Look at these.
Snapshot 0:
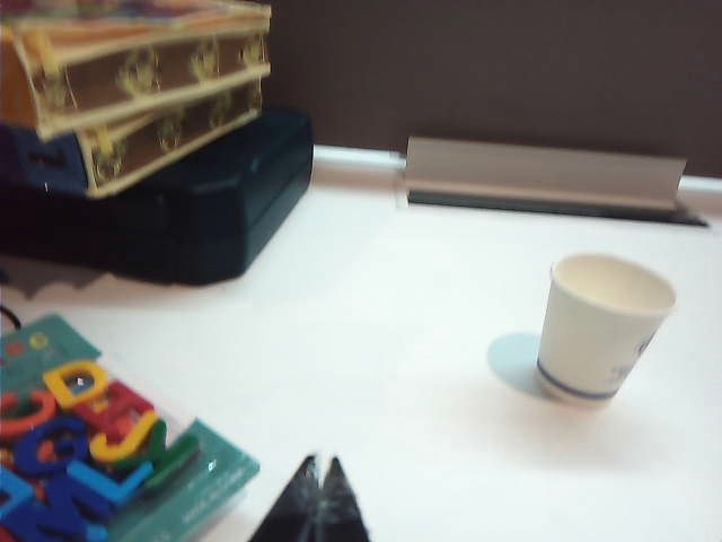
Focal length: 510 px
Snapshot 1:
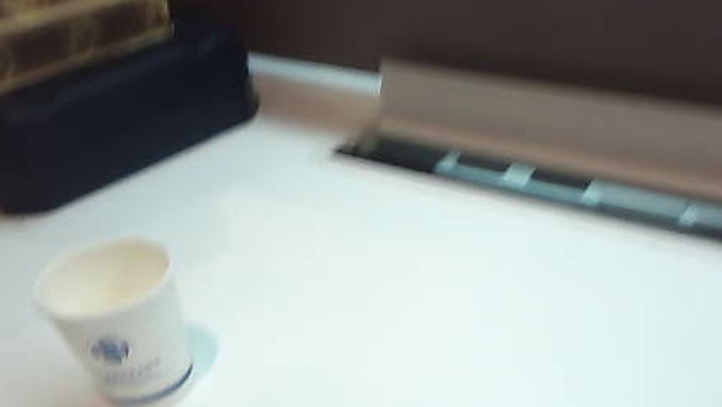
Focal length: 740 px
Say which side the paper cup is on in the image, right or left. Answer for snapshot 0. Right.
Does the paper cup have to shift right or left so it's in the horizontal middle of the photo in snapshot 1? Right.
